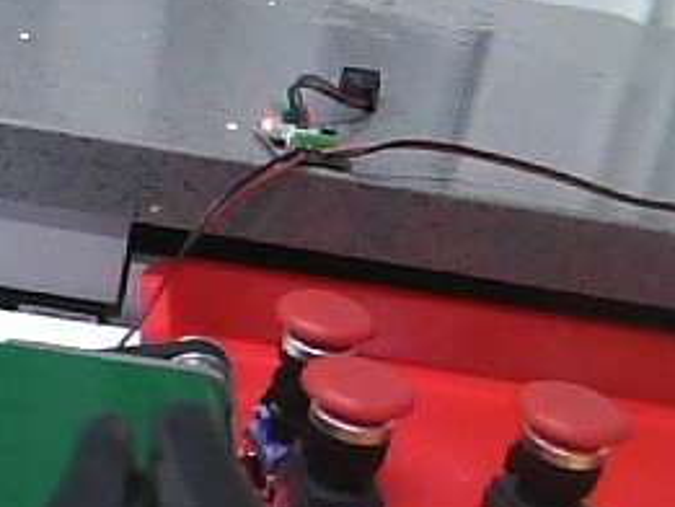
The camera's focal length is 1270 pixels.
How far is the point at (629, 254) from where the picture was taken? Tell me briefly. It's roughly 24.4 inches from the lens.
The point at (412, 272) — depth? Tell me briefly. Its depth is about 24.8 inches.
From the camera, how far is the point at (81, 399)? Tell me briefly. Looks like 15.7 inches.
